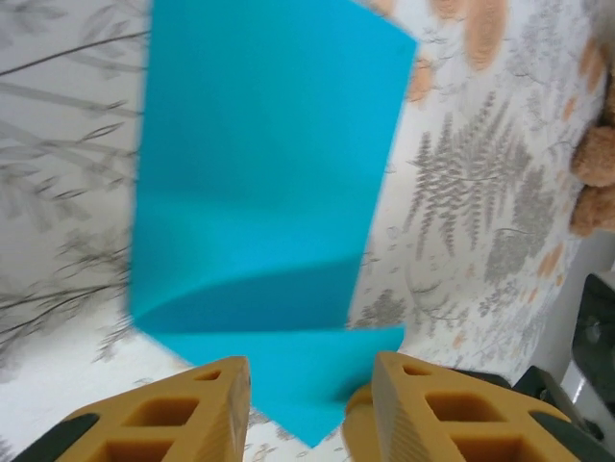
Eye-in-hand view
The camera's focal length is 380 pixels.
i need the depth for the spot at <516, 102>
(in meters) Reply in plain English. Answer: In camera coordinates, the spot at <516, 102> has a depth of 0.231 m.
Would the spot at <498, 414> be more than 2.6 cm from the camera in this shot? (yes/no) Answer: Yes.
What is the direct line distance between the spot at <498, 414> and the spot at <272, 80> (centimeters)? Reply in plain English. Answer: The 3D distance between the spot at <498, 414> and the spot at <272, 80> comes to 9.8 cm.
